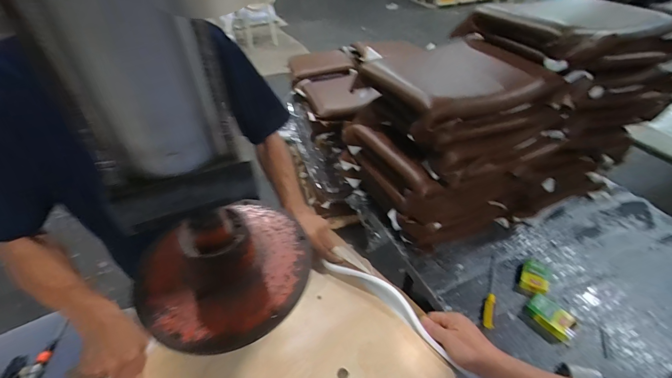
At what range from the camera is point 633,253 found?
1.094 meters

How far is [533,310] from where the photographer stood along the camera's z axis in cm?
96.6

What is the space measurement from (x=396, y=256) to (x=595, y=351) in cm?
64.1

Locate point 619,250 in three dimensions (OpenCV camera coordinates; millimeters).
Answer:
(996, 216, 1104)

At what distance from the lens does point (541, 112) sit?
2.898 feet

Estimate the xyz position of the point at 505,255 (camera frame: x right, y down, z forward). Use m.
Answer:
(0.608, 0.238, 1.130)

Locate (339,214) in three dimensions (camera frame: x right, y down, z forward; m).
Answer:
(0.023, 0.169, 2.067)

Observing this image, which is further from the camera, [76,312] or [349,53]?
[349,53]

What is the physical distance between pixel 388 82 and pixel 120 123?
2.876ft

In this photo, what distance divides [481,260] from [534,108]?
54.1 cm

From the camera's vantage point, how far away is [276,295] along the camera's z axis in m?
0.249

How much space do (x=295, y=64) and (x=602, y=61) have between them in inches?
70.11

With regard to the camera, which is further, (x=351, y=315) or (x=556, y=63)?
(x=556, y=63)

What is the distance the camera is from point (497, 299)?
40.08 inches

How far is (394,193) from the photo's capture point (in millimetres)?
1093

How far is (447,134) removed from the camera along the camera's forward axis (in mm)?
816

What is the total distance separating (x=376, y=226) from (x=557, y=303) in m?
0.644

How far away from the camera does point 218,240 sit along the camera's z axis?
9.32 inches

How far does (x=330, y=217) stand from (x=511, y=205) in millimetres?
1197

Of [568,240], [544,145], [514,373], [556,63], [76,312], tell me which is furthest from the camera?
[568,240]

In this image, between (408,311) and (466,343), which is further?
(408,311)

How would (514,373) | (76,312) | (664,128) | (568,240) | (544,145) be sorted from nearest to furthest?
(514,373) < (76,312) < (544,145) < (568,240) < (664,128)

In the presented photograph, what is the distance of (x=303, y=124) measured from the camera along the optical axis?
2326 mm
